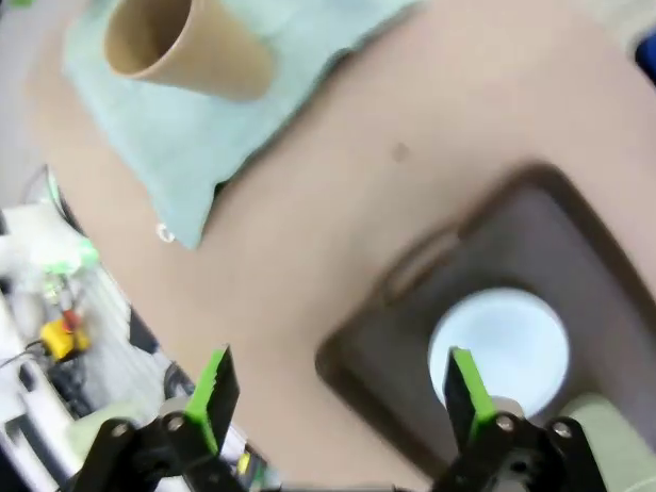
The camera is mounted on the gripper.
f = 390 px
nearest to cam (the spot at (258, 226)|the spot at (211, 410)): the spot at (211, 410)
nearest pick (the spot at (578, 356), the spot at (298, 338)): the spot at (578, 356)
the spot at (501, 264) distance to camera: 32 cm
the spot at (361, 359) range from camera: 36 cm
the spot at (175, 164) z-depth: 39 cm
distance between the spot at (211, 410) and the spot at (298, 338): 28 cm
